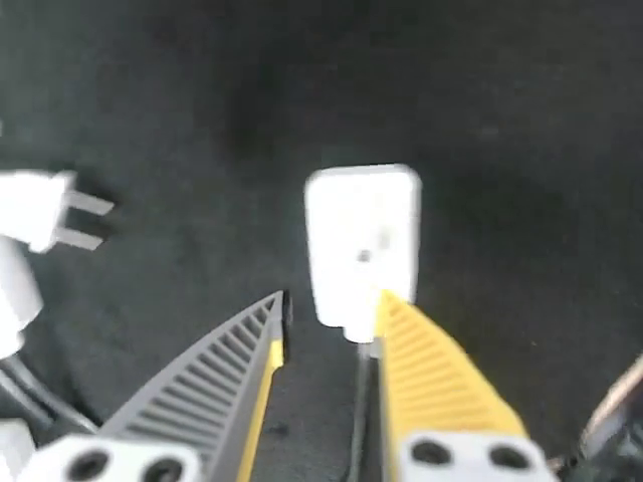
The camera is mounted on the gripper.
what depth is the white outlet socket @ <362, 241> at 0.157 meters
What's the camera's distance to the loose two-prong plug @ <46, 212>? 0.149 meters
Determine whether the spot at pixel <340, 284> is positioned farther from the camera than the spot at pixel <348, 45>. yes
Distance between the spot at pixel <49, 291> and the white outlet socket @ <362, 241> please 0.118 meters
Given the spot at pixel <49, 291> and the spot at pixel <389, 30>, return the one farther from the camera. the spot at pixel <49, 291>
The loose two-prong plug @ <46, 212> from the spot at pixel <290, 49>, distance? 0.094 meters
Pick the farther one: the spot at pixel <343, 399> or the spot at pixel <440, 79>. the spot at pixel <343, 399>
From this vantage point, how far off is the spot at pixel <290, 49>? 0.142 meters
